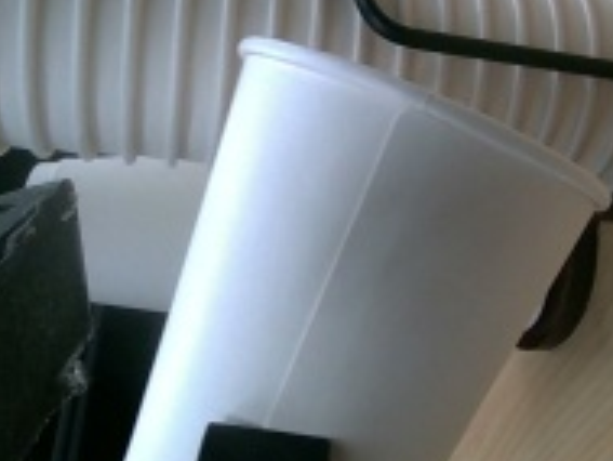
The estimated depth of pixel (x=209, y=297) from the camera is 0.14 meters.
Between pixel (x=154, y=118) and pixel (x=238, y=274), the nearer to the camera turns out to be pixel (x=238, y=274).
Of the two, pixel (x=546, y=332) and pixel (x=105, y=108), the farther is pixel (x=546, y=332).
distance from pixel (x=238, y=274) to pixel (x=368, y=189) is roughly 0.03 meters
A straight line from pixel (x=105, y=108) to pixel (x=445, y=397) would be 0.14 meters long.
The estimated distance from pixel (x=209, y=297) to pixel (x=546, y=332) is 0.24 meters.
